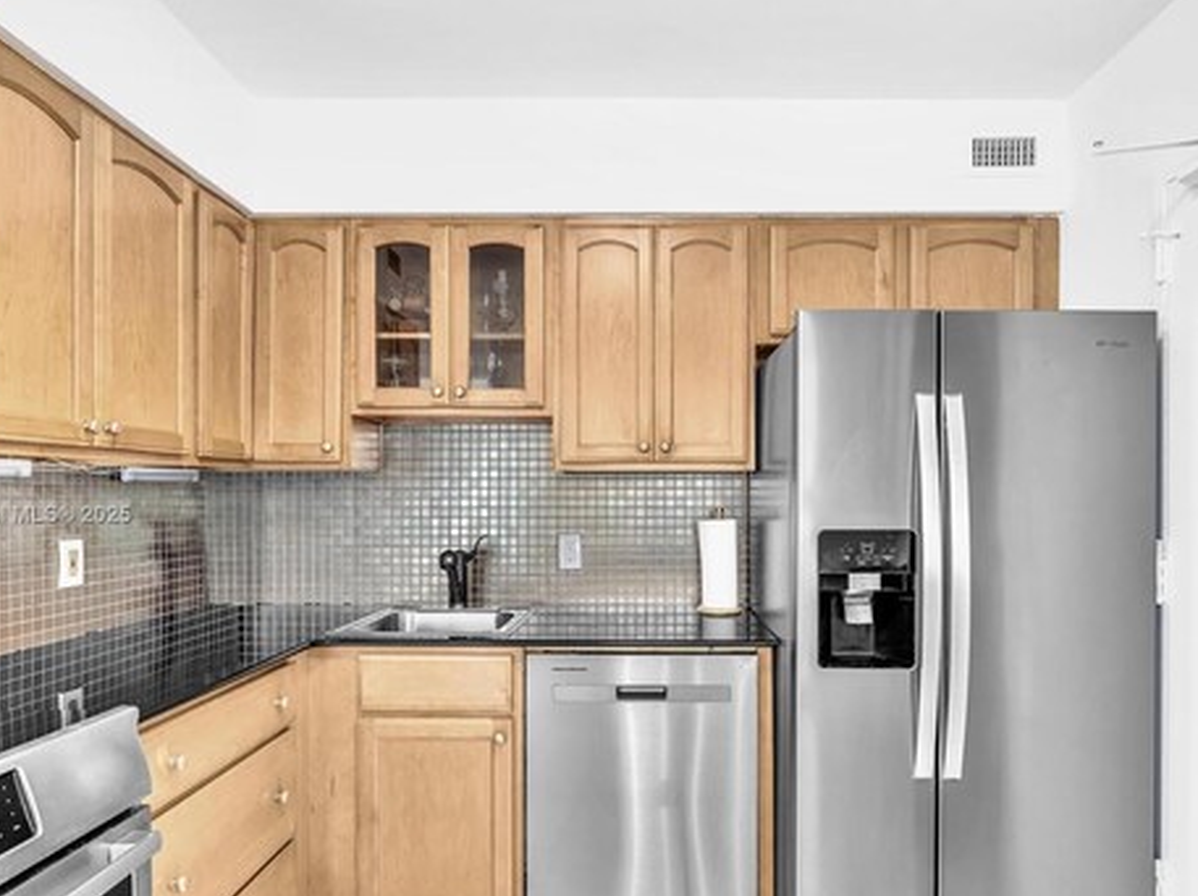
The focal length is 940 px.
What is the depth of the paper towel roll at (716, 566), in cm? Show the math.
Edges: (718, 517), (720, 616)
Physical size ≈ 33.0 cm
Apparent size = √((720 - 718)² + (616 - 517)²) = 99 px
Distance = focal length × physical size / apparent size = 940 × 33.0 / 99 = 313.3 cm
